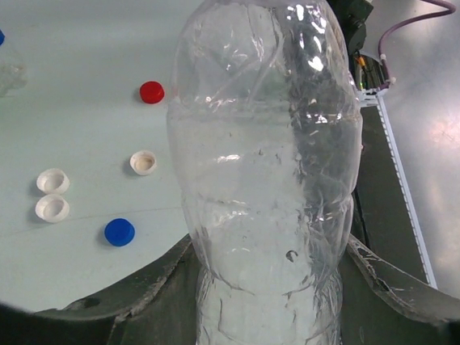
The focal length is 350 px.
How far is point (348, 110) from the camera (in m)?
0.094
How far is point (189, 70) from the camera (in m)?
0.094
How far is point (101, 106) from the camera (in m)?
0.469
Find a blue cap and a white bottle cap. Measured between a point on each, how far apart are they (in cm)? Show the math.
Blue cap: pixel (120, 232), depth ≈ 38.6 cm
White bottle cap: pixel (144, 163), depth ≈ 43.3 cm
Gap across the image ≈ 8.1 cm
Depth gap = 43.3 - 38.6 = 4.7 cm
Distance = √(gap across the image² + depth gap²) = √(8.1² + 4.7²) = 9.4 cm
